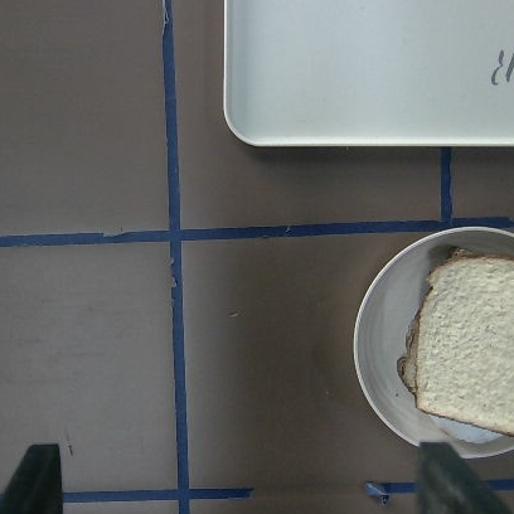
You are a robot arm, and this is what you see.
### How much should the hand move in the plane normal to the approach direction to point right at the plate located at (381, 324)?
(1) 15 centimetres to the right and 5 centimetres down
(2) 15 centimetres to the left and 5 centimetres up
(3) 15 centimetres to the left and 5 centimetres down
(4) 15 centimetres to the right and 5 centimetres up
1

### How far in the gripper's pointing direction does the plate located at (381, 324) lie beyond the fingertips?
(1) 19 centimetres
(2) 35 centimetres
2

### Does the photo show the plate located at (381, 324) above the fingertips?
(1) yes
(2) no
1

